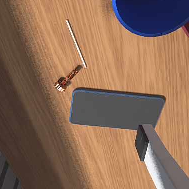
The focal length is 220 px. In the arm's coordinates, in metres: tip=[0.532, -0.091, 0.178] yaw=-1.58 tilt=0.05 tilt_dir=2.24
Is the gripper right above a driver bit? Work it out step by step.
Driver bit: pixel (76, 43)
Spot straight below the gripper: (71, 41)
Gap right in the image ≈ 0.007 m
Gap up in the image ≈ -0.001 m
Image right, in the arm's axes = (cos(yaw), sin(yaw)) = (cos(-1.58), sin(-1.58)) = (-0.009, -1.000)
Image up, in the arm's axes = (-sin(yaw), cos(yaw)) = (1.000, -0.009)
Move = gap right × image right + gap up × image up = 0.007 × (-0.009, -1.000) + (-0.001) × (1.000, -0.009) = (-0.001, -0.007) m
New position = tip + move = (0.532, -0.091) + (-0.001, -0.007) = (0.531, -0.098) m
Distance to move = √((-0.001)² + (-0.007)²) = 0.007 m
Lined up (within 0.02 m)? 0.007 < 0.02, so yes
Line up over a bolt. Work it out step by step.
Bolt: pixel (63, 83)
Spot straight below the gripper: (71, 41)
Gap right in the image ≈ -0.009 m
Gap up in the image ≈ -0.063 m
Image right, in the arm's axes = (cos(yaw), sin(yaw)) = (cos(-1.58), sin(-1.58)) = (-0.009, -1.000)
Image up, in the arm's axes = (-sin(yaw), cos(yaw)) = (1.000, -0.009)
Move = gap right × image right + gap up × image up = -0.009 × (-0.009, -1.000) + (-0.063) × (1.000, -0.009) = (-0.063, 0.010) m
New position = tip + move = (0.532, -0.091) + (-0.063, 0.010) = (0.469, -0.081) m
Distance to move = √((-0.063)² + 0.010²) = 0.064 m
Lined up to begin with (within 0.02 m)? 0.064 ≥ 0.02, so no
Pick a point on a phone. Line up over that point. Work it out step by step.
Phone: pixel (114, 109)
Spot straight below the gripper: (71, 41)
Gap right in the image ≈ 0.076 m
Gap up in the image ≈ -0.112 m
Image right, in the arm's axes = (cos(yaw), sin(yaw)) = (cos(-1.58), sin(-1.58)) = (-0.009, -1.000)
Image up, in the arm's axes = (-sin(yaw), cos(yaw)) = (1.000, -0.009)
Move = gap right × image right + gap up × image up = 0.076 × (-0.009, -1.000) + (-0.112) × (1.000, -0.009) = (-0.113, -0.075) m
New position = tip + move = (0.532, -0.091) + (-0.113, -0.075) = (0.419, -0.166) m
Distance to move = √((-0.113)² + (-0.075)²) = 0.136 m
Lined up to begin with (within 0.02 m)? 0.136 ≥ 0.02, so no
